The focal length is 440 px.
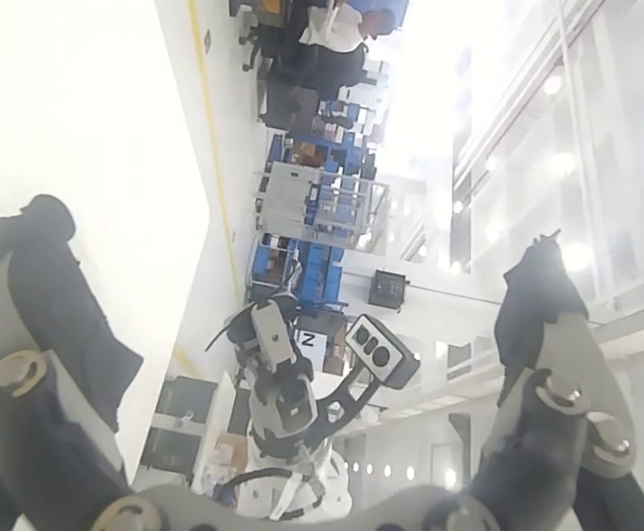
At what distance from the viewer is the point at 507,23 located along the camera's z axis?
22.026 feet

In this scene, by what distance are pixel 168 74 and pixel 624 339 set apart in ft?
22.664

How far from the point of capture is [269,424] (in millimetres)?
364

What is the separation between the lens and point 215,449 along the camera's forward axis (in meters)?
2.385

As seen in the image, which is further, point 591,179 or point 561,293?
point 591,179

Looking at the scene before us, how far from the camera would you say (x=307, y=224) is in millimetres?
6571

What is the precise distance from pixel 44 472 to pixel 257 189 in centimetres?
601.4

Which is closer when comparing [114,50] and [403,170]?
[114,50]

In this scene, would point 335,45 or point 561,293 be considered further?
point 335,45

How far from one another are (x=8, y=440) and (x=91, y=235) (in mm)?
472

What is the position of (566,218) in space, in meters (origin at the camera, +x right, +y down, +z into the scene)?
(3.452, -0.708, 6.433)

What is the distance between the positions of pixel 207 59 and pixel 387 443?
6.813 metres

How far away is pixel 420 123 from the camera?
7.152m

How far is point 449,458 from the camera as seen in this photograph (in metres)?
6.818

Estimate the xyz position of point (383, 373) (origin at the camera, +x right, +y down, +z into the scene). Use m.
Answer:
(0.050, 0.088, 0.384)

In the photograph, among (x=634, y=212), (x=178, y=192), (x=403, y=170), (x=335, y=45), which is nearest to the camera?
(x=178, y=192)

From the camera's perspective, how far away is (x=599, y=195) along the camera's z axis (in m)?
6.163

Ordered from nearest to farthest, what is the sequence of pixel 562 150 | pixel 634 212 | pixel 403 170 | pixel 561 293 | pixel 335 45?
pixel 561 293
pixel 335 45
pixel 634 212
pixel 562 150
pixel 403 170

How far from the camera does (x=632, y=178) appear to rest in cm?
577.2

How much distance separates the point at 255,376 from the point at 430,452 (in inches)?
294.45

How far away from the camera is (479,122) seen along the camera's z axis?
746.0cm

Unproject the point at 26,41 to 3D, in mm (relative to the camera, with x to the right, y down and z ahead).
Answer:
(-224, -170, 317)

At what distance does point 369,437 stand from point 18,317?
334.89 inches
